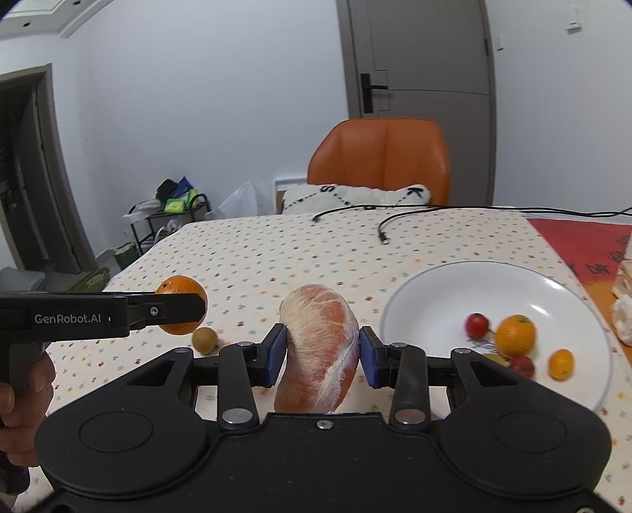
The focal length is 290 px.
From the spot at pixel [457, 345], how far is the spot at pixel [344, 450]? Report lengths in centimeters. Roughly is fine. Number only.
22
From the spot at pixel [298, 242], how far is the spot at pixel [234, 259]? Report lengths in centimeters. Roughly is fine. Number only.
10
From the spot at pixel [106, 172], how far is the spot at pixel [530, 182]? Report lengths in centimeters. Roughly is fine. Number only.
292
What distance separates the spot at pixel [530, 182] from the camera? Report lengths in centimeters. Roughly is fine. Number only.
111
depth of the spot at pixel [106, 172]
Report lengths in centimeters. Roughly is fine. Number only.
189
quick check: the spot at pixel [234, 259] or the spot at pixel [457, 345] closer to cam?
spot at pixel [457, 345]
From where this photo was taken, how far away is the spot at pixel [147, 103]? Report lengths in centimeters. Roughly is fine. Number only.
160
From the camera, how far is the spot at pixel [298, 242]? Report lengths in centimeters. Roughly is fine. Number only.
46
